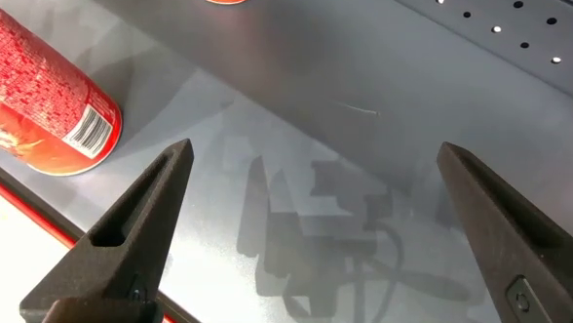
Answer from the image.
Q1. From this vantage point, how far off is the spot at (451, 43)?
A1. The spot at (451, 43) sits 27.5 centimeters from the camera.

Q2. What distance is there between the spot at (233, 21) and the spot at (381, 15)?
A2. The spot at (233, 21) and the spot at (381, 15) sit about 13.3 centimeters from each other.

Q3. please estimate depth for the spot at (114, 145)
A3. The spot at (114, 145) appears at a camera distance of 23.2 centimeters.

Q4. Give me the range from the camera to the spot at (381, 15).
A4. The depth at the spot at (381, 15) is 28.4 centimeters.

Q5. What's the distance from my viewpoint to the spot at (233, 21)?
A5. The camera sees the spot at (233, 21) at a depth of 28.0 centimeters.

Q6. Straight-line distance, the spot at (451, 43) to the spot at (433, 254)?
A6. The 3D distance between the spot at (451, 43) and the spot at (433, 254) comes to 18.2 centimeters.

